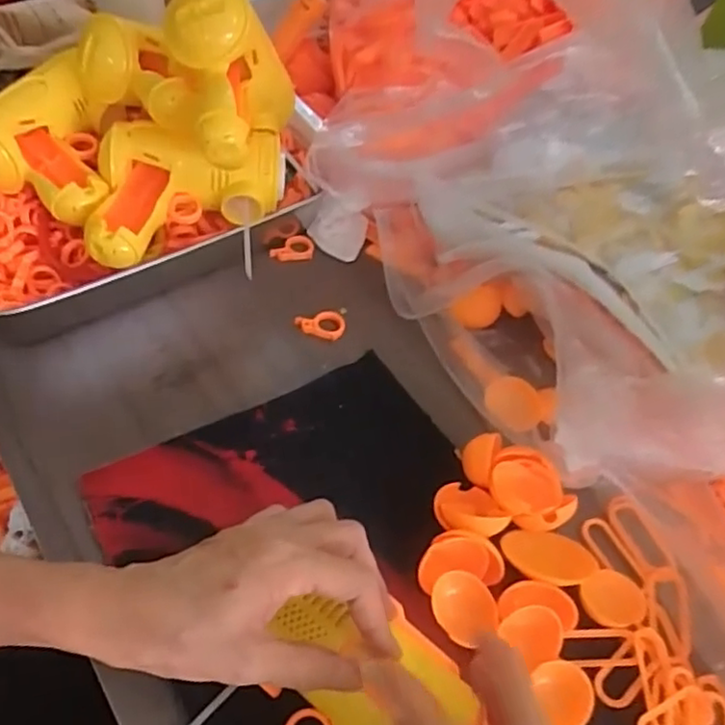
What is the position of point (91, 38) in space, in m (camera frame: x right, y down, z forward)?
(-0.197, -0.234, 0.463)

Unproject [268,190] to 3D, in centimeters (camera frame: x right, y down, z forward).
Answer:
(-7.1, -12.6, 47.8)

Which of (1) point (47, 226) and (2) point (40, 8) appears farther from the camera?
(2) point (40, 8)

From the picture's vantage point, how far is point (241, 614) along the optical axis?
10.56 inches

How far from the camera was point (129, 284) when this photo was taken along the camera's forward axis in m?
0.450

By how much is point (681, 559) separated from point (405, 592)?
0.580 feet

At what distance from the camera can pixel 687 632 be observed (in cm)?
40.2

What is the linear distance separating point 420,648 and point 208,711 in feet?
0.367

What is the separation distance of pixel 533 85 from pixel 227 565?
0.418 meters

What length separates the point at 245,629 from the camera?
269mm

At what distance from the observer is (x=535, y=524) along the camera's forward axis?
1.349 ft

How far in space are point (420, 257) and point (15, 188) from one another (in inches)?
12.90

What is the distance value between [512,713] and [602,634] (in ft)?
0.464

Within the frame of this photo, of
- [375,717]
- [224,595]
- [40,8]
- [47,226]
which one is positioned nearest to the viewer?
[224,595]

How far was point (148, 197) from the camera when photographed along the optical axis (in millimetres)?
477

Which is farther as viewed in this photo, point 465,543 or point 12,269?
point 12,269

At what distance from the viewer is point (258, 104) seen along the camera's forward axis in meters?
0.486

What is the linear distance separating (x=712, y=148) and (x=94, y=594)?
49.8 centimetres

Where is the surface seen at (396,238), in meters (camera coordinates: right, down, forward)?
(0.028, -0.107, 0.574)

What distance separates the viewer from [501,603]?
37.8cm

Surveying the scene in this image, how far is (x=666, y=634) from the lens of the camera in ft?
1.303

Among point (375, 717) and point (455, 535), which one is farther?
point (455, 535)

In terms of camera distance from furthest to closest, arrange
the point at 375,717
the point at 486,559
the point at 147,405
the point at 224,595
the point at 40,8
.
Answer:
the point at 40,8
the point at 147,405
the point at 486,559
the point at 375,717
the point at 224,595
